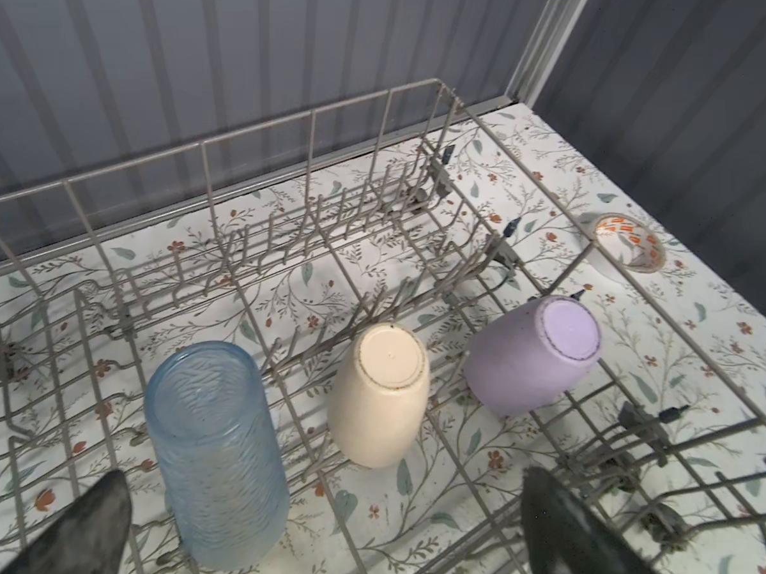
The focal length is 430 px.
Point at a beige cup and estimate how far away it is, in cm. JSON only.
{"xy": [382, 382], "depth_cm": 28.3}
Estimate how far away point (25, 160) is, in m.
0.433
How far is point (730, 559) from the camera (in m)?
0.376
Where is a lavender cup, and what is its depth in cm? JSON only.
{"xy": [535, 350], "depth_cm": 31.8}
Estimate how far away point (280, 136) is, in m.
0.578
